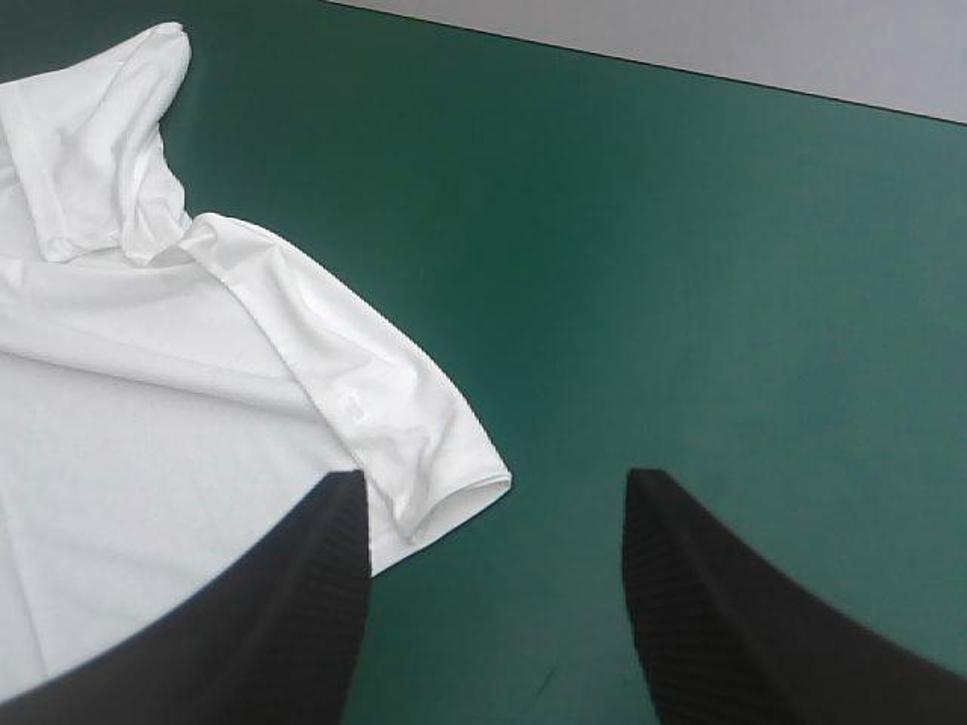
Input: Would the test x < width / 2 evaluate to true for the T-shirt at pixel (192,370)?
Output: yes
Input: Suppose the T-shirt at pixel (192,370) and a cup placed at the exact middle of the image trade positions. Which way does the cup travel, right or left?
Output: left
